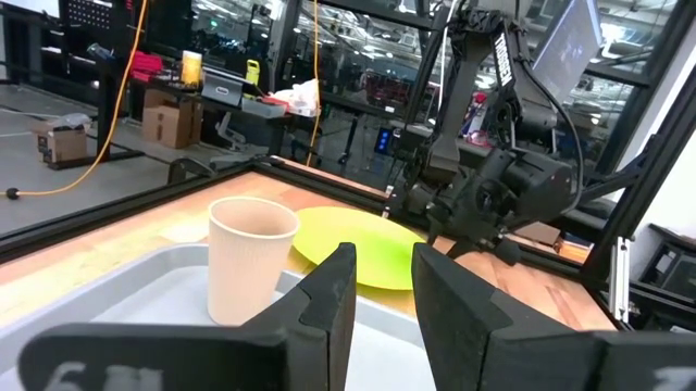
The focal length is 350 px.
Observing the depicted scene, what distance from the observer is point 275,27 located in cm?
316.3

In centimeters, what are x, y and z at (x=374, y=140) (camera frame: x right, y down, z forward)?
(23.9, -59.1, 361.2)

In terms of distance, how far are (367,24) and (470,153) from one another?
2877mm

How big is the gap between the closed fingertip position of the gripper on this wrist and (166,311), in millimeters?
292

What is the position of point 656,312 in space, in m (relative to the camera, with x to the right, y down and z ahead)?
(0.549, 0.206, 0.625)

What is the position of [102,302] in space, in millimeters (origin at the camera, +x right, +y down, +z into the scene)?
(-215, 90, 300)

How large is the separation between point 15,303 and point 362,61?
11.551 ft

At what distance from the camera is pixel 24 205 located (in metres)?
1.647

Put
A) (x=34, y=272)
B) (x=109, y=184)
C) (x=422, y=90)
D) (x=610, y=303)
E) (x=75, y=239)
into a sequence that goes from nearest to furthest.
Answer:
1. (x=34, y=272)
2. (x=75, y=239)
3. (x=610, y=303)
4. (x=422, y=90)
5. (x=109, y=184)

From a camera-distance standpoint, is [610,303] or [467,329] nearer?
[467,329]

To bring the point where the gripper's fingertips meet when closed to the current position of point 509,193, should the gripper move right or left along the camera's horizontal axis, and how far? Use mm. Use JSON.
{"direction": "right", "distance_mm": 198}

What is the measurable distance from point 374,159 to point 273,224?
3.334 metres

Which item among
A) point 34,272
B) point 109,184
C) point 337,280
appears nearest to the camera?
point 337,280

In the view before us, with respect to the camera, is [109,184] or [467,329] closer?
[467,329]

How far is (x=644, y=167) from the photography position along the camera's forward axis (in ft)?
1.869

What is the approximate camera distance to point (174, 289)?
1.154 ft

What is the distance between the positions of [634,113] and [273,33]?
3360 millimetres

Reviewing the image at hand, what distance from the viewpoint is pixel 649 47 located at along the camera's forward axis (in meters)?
3.086

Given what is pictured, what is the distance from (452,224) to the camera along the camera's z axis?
1.713 feet

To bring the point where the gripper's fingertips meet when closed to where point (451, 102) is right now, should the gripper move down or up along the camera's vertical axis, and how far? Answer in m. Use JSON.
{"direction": "up", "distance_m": 0.194}

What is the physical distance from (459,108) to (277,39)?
2883 mm

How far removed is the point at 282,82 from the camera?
2314 millimetres

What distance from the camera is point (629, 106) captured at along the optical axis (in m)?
3.249

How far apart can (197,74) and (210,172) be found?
1595mm

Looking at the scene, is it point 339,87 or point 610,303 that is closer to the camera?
point 610,303

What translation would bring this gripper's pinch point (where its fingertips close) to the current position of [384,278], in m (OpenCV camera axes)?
(0.035, 0.090, 0.369)

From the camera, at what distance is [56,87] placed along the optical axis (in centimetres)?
327.9
